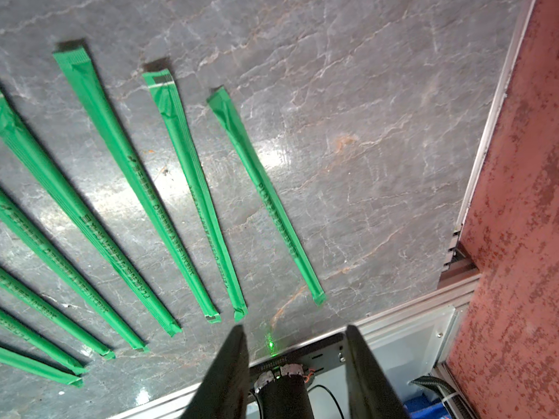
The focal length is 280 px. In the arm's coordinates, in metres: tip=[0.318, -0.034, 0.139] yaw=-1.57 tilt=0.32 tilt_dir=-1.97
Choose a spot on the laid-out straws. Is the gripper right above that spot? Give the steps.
Laid-out straws: at (269, 198)
Spot straight below the gripper: (247, 157)
Offset right in the image ≈ 0.014 m
Offset up in the image ≈ -0.037 m
Image right, in the arm's axes = (cos(yaw), sin(yaw)) = (cos(-1.57), sin(-1.57)) = (0.001, -1.000)
Image up, in the arm's axes = (-sin(yaw), cos(yaw)) = (1.000, 0.001)
Move = offset right × image right + offset up × image up = 0.014 × (0.001, -1.000) + (-0.037) × (1.000, 0.001) = (-0.037, -0.014) m
New position = tip + move = (0.318, -0.034) + (-0.037, -0.014) = (0.281, -0.048) m
Length of the move = √((-0.037)² + (-0.014)²) = 0.040 m
Lined up (within 0.02 m)? 0.040 ≥ 0.02, so no
